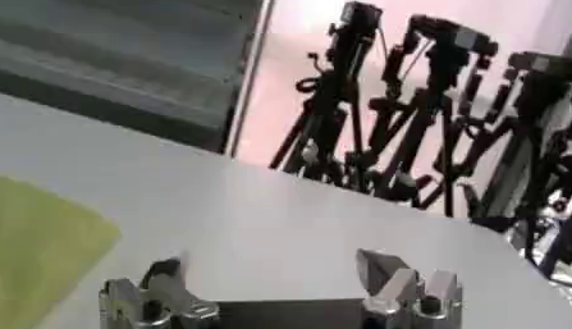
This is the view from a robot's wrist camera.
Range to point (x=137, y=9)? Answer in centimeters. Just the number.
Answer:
125.2
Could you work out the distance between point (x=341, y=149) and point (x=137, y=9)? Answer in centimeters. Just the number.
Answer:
73.2
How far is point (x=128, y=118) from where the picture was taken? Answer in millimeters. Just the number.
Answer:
1303
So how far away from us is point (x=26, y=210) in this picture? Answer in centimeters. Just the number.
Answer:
31.1
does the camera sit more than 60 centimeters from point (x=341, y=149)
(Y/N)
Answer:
Y.
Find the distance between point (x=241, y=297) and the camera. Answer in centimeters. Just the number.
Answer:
29.4
